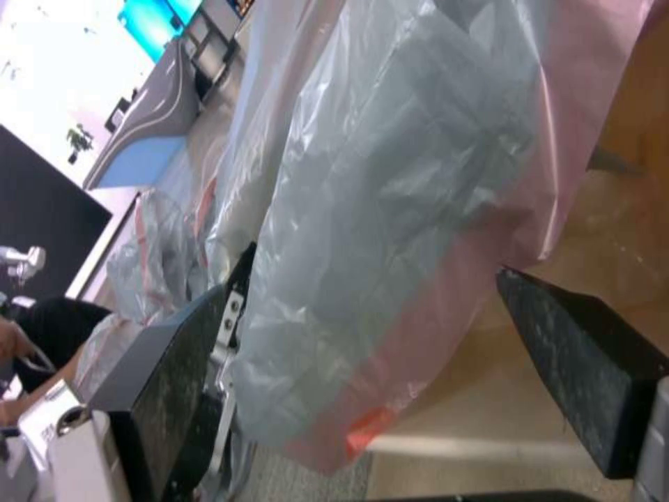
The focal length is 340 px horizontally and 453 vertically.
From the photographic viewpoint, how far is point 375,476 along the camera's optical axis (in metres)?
0.625

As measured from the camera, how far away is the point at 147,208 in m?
1.047

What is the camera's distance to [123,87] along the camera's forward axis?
5.493 meters

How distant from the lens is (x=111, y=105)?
5454 millimetres

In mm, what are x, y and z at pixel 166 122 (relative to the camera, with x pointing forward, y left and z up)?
(5708, 2836, 1648)

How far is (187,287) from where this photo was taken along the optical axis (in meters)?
1.024

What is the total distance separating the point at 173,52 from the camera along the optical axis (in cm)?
564.7

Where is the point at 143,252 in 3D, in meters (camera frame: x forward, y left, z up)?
(1.013, 0.572, 0.002)

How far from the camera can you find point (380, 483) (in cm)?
61.3

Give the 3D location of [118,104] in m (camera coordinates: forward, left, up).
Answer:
(5.516, 3.533, 1.811)

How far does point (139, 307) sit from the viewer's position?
1.039 m

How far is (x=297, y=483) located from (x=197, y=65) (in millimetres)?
6362

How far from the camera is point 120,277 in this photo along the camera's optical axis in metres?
1.054
